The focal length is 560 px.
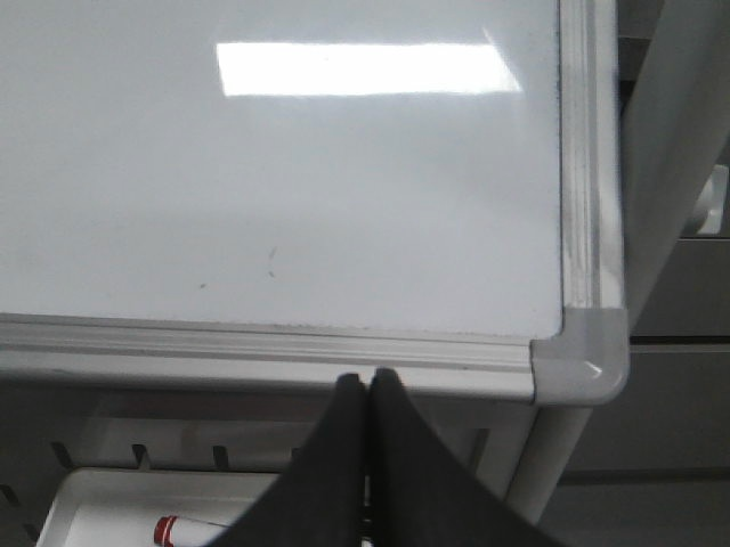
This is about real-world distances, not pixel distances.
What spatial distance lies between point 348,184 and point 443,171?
0.106 ft

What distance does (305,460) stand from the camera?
0.263 ft

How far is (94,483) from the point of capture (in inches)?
11.75

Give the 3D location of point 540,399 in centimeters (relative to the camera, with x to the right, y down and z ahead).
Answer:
(5.2, 4.2, 17.1)

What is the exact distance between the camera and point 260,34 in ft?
0.645

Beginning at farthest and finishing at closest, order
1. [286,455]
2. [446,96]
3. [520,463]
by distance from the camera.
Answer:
[286,455] → [520,463] → [446,96]

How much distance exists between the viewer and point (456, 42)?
0.198 meters

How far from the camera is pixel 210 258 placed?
0.591ft

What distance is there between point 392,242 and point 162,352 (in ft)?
0.261

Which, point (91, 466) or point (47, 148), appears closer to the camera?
point (47, 148)

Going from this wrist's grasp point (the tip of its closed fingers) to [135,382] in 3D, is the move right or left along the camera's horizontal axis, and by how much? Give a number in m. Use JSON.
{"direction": "left", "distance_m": 0.071}

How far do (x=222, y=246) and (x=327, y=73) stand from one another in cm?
7.0

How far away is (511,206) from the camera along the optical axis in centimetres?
18.6

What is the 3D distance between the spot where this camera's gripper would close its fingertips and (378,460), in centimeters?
2.8

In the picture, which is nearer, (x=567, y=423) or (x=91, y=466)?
(x=567, y=423)

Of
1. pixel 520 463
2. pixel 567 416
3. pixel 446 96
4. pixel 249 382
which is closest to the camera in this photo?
pixel 249 382

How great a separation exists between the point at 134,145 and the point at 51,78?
0.122ft

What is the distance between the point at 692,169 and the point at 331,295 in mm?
115

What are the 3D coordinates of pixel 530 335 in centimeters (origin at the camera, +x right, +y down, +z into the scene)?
(5.1, 2.3, 17.7)

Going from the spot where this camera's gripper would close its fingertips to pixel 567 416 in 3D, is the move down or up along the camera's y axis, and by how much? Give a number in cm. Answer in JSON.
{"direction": "down", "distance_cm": 3.1}

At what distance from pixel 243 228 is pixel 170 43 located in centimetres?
7.1

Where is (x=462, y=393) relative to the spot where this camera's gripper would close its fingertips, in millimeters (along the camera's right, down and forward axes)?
(28, 9, 54)

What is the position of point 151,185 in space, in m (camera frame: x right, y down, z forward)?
(-0.072, -0.025, 0.185)

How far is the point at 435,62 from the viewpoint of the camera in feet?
0.646

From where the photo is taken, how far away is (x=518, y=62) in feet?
0.646

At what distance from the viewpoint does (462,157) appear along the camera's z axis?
0.623 ft

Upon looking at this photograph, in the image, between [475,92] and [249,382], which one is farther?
[475,92]
